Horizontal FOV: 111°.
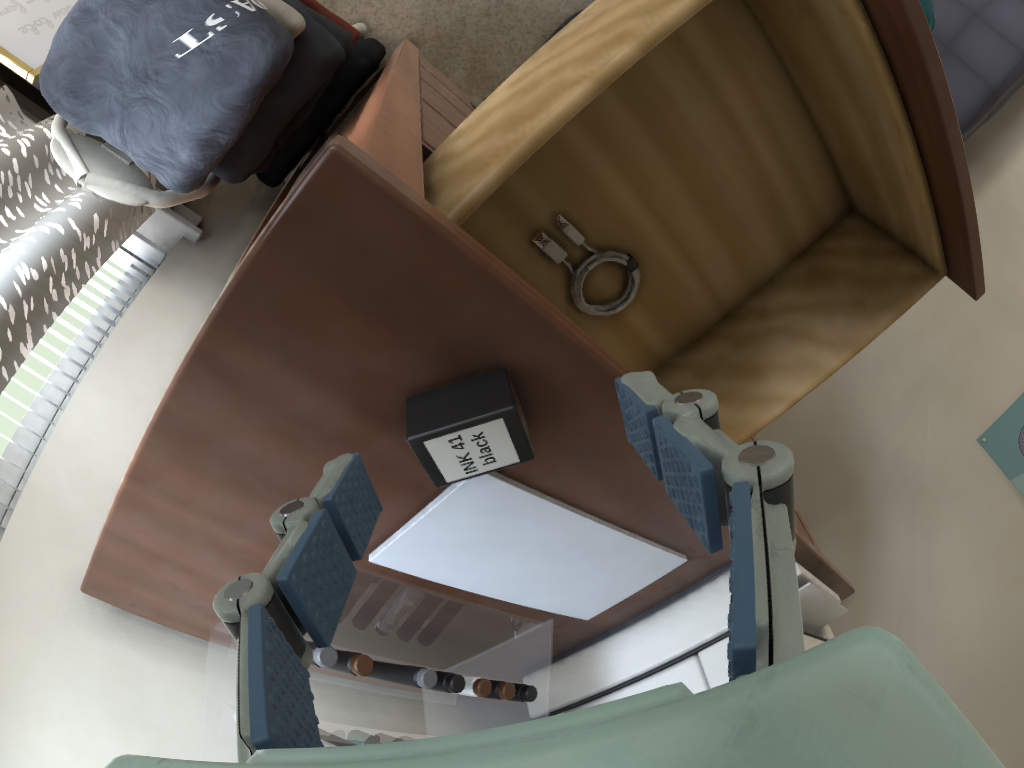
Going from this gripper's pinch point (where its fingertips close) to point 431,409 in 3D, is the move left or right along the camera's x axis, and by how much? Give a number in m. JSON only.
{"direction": "left", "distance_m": 0.034}

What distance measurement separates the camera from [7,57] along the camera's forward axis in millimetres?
415

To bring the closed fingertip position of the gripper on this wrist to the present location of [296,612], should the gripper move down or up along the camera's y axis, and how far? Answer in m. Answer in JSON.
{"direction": "down", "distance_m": 0.029}

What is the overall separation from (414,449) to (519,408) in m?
0.057

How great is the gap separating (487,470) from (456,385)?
47mm

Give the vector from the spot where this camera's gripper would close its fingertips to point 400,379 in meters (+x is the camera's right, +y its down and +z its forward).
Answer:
(-0.051, -0.029, 0.098)

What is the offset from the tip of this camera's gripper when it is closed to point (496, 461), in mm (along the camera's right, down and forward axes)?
(-2, 13, 102)

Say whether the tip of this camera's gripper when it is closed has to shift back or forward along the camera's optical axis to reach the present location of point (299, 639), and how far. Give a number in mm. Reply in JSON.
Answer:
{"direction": "back", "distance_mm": 55}

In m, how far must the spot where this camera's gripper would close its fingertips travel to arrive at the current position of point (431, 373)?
0.110

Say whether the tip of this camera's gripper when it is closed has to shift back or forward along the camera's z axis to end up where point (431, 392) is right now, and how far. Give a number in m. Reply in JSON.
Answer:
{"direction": "forward", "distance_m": 0.102}

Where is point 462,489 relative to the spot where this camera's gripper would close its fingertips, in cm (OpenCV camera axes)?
(-2.5, 3.8, 15.4)

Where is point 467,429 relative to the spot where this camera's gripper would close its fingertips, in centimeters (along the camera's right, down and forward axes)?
(-1.5, -0.5, 8.3)

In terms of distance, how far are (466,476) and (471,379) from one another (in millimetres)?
51

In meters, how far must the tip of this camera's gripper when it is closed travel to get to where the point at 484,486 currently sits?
0.160

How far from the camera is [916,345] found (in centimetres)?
86.5

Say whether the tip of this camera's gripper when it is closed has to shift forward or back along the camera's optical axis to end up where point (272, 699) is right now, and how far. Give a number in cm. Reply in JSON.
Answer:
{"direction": "back", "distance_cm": 9.3}

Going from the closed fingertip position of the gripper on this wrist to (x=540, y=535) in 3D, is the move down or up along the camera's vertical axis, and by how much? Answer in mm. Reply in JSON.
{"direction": "down", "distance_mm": 82}

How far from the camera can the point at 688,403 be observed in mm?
138

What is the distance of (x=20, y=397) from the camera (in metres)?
2.065

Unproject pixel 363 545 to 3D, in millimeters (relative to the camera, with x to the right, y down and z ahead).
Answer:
(-48, 52, 161)
